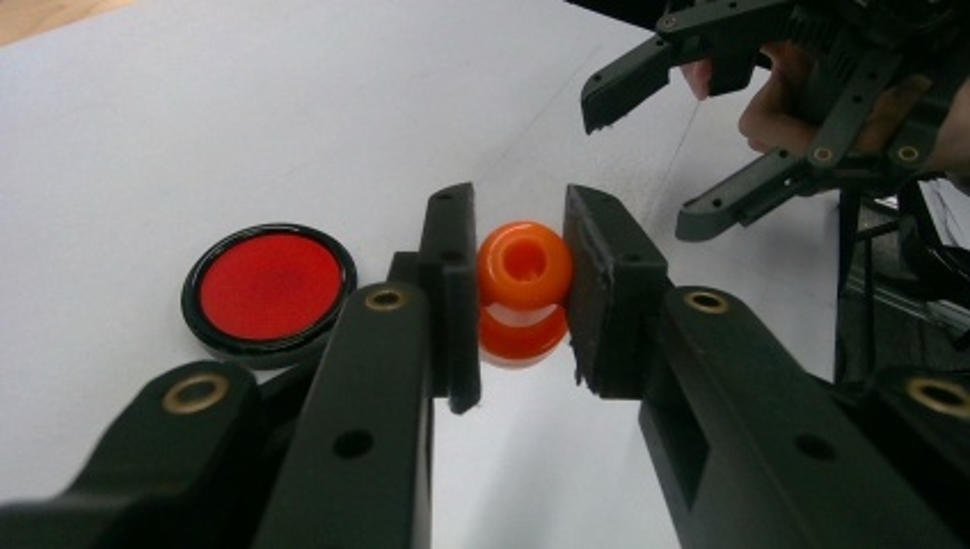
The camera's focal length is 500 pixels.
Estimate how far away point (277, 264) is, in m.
0.213
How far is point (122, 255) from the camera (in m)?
0.219
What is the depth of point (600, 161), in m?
0.312
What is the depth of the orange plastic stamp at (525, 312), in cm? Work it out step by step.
True size ~ 3.3 cm
Opposite edges: (525, 223), (525, 367)
Size in pixels = 367 - 223 = 144 px
Depth = focal length * true size / size in pixels = 500 * 3.3 / 144 = 11.5 cm
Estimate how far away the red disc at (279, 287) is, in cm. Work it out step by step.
True size ~ 5.4 cm
Opposite edges: (202, 287), (339, 287)
Size in pixels = 339 - 202 = 137 px
Depth = focal length * true size / size in pixels = 500 * 5.4 / 137 = 19.7 cm
